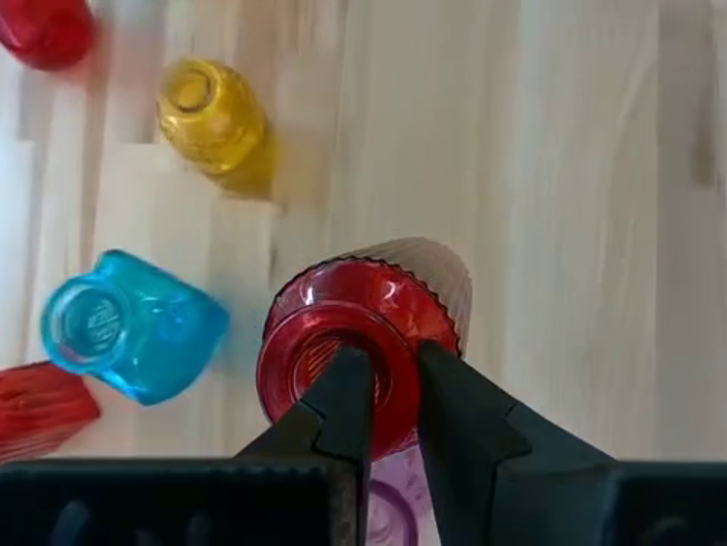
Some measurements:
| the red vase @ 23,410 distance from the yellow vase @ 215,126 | 20 cm. |
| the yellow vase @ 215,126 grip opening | 5 cm. |
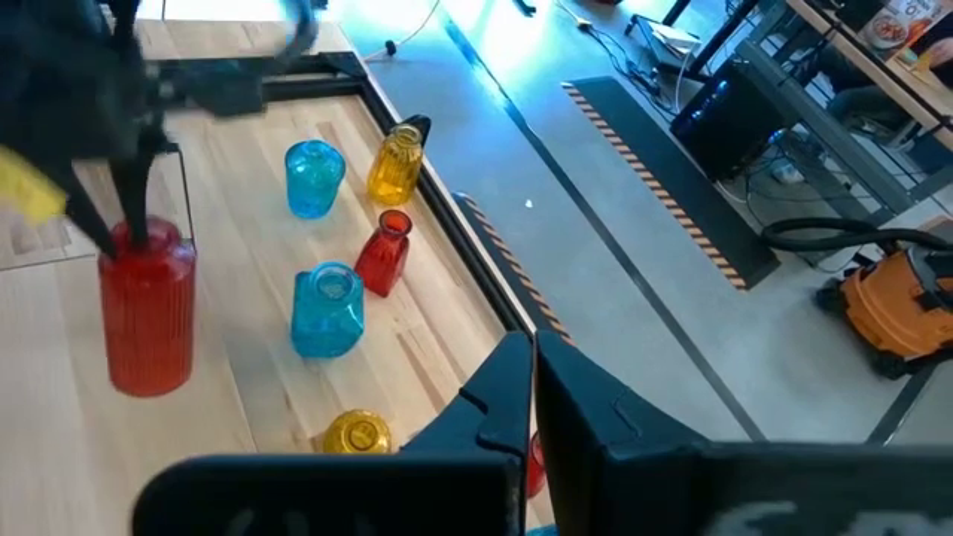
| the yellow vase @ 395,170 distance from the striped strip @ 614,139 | 224 cm. |
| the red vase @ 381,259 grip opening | 4 cm. |
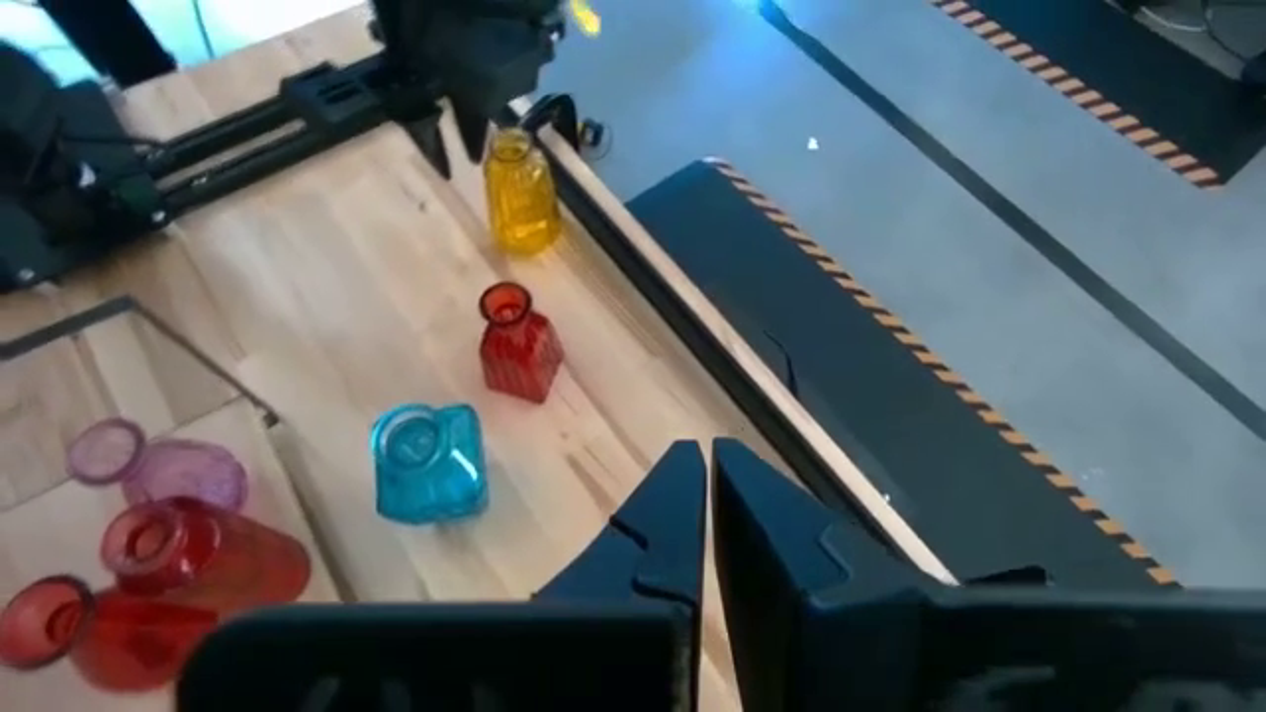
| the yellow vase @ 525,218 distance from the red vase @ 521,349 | 15 cm. |
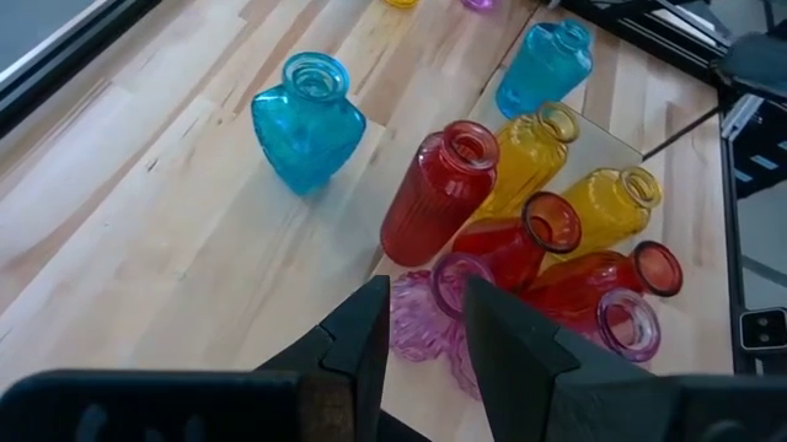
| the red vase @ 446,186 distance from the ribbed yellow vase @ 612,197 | 15 cm. |
